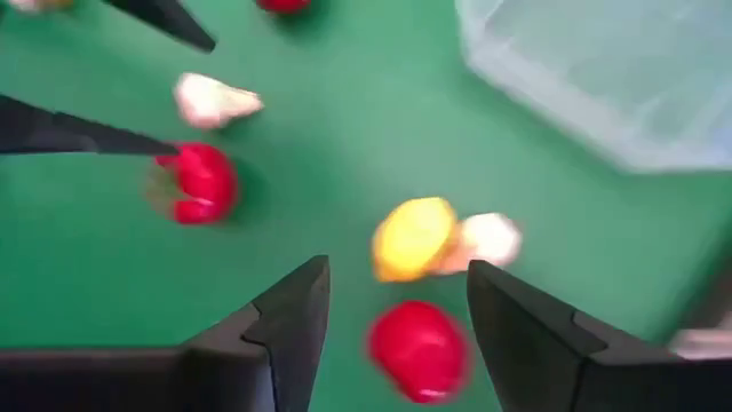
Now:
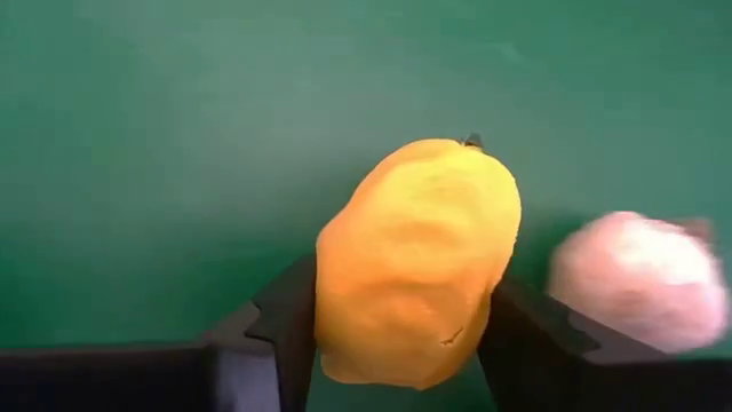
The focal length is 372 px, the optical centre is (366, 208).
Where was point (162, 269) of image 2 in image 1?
[319, 190]
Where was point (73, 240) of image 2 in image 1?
[291, 171]
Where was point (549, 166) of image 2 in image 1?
[485, 189]
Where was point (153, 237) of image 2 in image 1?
[319, 177]
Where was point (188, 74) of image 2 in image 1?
[348, 120]
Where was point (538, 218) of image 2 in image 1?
[474, 209]
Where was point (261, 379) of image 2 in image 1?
on the gripper
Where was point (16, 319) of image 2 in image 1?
[264, 195]
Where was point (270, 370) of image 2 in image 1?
on the gripper
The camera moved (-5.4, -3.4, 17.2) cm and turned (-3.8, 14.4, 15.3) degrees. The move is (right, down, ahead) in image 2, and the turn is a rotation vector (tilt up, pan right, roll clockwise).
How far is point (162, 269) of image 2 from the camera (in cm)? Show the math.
Match in image 1: (319, 190)
Lens distortion: small
Without the rotation = (319, 190) rotated by (3.8, -14.4, -15.3) degrees = (213, 190)
Parallax in y = 190 - 269 = -79 px
Pixels from centre = 190 - 208 = -18 px
Depth = (focal length × move down - pixels from centre × move ahead) / parallax = (372 × (-3.4) - (-18) × 17.2) / (-79) = (-1264.8 - (-309.6)) / (-79) = -955.2 / (-79) = 12.1 cm
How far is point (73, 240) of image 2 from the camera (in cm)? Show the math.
Match in image 1: (291, 171)
Lens distortion: small
Without the rotation = (291, 171) rotated by (3.8, -14.4, -15.3) degrees = (175, 178)
Parallax in x = 175 - 73 = 102 px
Pixels from centre = 175 - 366 = -191 px
Depth = (focal length × move right - pixels from centre × move ahead) / parallax = (372 × (-5.4) - (-191) × 17.2) / 102 = (-2008.8 - (-3285.2)) / 102 = 1276.4 / 102 = 12.5 cm
